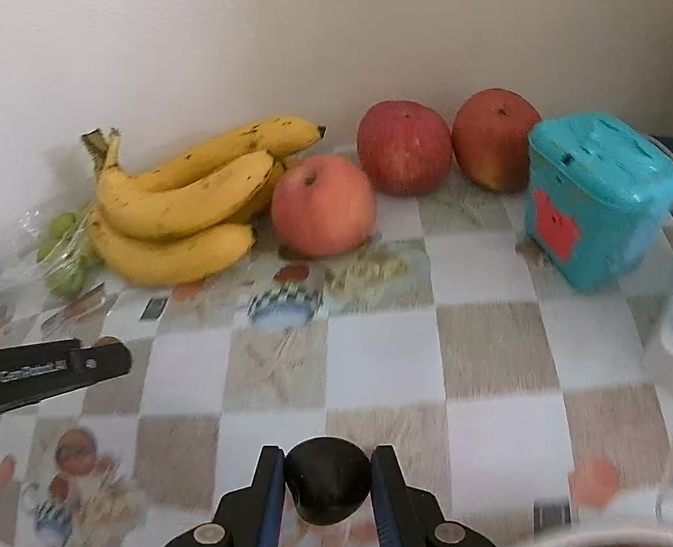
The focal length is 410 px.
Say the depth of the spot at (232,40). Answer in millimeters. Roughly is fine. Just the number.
303
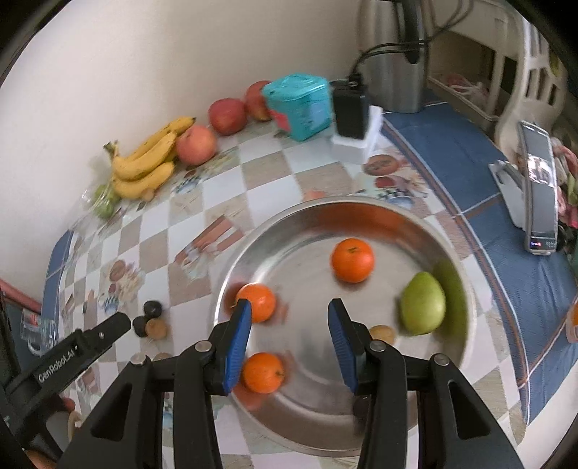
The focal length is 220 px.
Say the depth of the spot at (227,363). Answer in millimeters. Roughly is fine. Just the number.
69
